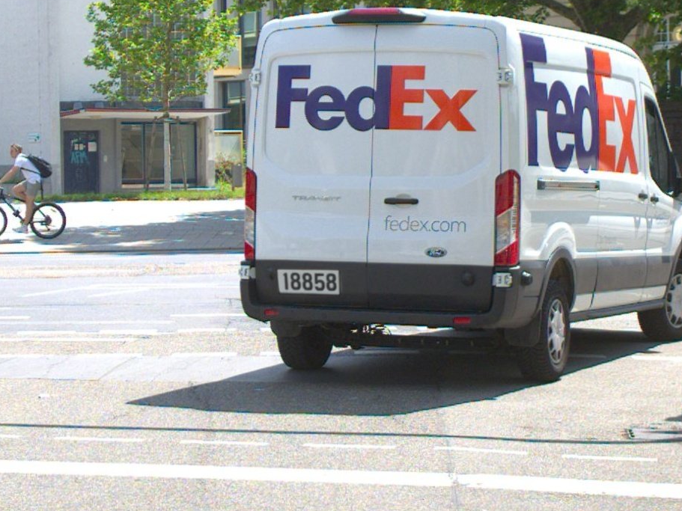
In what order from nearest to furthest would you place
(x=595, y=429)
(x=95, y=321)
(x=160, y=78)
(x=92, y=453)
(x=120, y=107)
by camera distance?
1. (x=92, y=453)
2. (x=595, y=429)
3. (x=95, y=321)
4. (x=160, y=78)
5. (x=120, y=107)

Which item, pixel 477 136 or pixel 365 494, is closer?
pixel 365 494

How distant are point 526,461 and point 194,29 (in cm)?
5253

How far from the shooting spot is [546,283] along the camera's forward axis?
1693cm

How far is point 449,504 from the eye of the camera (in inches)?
460

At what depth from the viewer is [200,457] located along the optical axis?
13.4m

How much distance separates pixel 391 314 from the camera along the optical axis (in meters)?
17.0

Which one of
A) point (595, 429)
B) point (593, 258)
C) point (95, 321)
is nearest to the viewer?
point (595, 429)

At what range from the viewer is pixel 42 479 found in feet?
40.6

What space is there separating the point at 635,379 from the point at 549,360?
0.97 m

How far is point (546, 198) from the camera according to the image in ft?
55.8

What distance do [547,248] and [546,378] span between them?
1.01m

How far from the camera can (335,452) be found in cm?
1378

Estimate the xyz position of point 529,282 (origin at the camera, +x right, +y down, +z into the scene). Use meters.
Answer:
(1.23, 0.17, 16.80)

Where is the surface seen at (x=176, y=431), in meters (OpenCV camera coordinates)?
(-0.95, 1.01, 14.74)

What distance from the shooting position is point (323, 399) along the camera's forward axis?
16.8 meters

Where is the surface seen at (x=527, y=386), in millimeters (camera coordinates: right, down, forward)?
(1265, 882, 17543)

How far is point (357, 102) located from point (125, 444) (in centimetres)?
395

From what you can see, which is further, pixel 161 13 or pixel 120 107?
pixel 120 107

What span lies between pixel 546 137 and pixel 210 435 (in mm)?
3699

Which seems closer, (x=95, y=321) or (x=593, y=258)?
(x=593, y=258)

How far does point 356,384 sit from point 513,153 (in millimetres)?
1976

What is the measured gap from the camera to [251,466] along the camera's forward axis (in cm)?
1314
